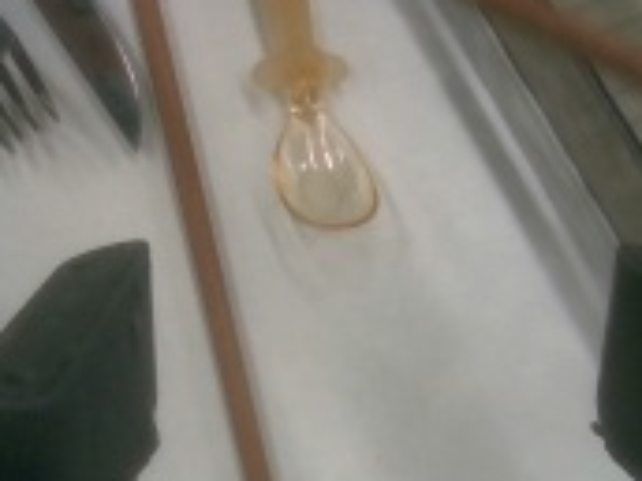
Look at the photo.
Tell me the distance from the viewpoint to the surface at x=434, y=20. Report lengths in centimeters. 25.0 centimeters
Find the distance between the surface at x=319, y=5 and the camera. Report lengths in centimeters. 24.8 centimeters
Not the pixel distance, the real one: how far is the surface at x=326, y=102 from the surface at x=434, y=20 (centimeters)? 4.5 centimeters
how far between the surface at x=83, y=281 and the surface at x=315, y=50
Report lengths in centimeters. 15.7 centimeters
